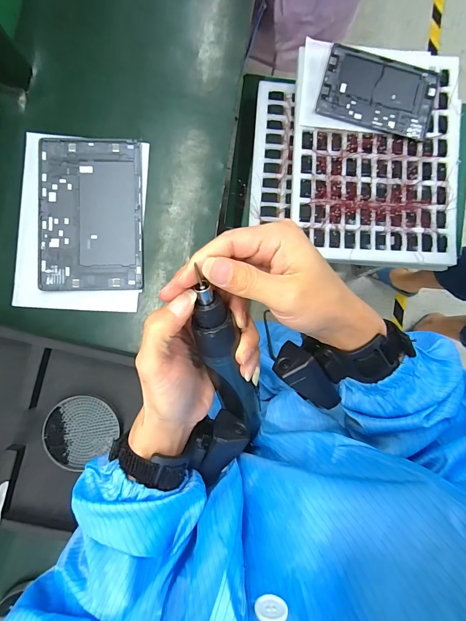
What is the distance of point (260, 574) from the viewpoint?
0.23 meters

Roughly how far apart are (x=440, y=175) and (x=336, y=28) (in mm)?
481

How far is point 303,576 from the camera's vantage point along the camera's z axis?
20.8 cm

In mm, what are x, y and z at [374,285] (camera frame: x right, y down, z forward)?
(567, -100, 1310)

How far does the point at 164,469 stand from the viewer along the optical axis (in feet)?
0.79

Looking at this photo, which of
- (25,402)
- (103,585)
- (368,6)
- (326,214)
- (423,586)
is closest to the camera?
(423,586)

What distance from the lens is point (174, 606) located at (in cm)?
23.5

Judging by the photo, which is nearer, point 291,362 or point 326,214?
point 291,362

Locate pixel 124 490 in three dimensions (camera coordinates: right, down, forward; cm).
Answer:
(-7.9, 13.2, 23.8)

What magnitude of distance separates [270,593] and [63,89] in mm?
726

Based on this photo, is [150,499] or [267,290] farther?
[150,499]

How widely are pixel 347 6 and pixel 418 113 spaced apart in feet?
1.12

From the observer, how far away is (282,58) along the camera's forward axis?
3.226 ft

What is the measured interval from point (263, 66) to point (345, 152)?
1.669 feet

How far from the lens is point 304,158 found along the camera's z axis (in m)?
0.74

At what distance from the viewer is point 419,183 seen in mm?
748

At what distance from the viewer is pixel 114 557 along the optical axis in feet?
0.78

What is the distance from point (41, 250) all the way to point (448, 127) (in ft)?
2.97

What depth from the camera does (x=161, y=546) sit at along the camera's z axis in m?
0.25

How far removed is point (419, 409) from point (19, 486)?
59.3cm

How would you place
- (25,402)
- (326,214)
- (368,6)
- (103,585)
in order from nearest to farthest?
(103,585) < (25,402) < (326,214) < (368,6)

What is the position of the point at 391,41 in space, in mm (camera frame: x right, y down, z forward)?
(696, -1184, 1440)

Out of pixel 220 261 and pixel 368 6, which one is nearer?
pixel 220 261
